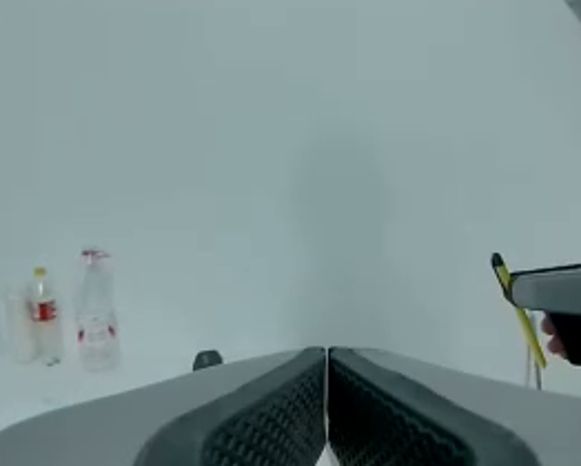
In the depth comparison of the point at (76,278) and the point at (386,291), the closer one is the point at (76,278).
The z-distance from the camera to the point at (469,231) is 95.1 cm.
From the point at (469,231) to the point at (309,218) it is 50.8 cm.
